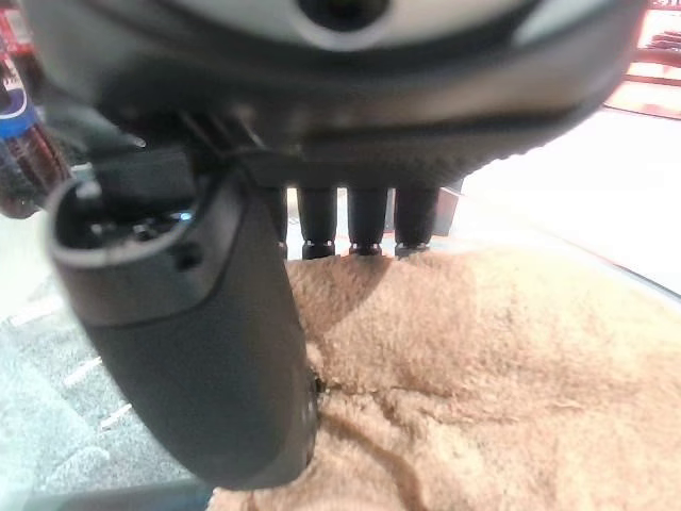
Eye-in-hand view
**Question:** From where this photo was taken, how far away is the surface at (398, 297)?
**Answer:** 0.086 meters

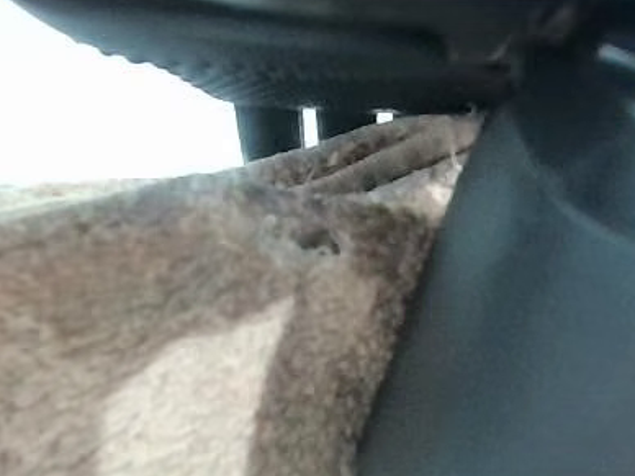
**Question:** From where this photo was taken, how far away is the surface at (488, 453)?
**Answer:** 0.057 meters

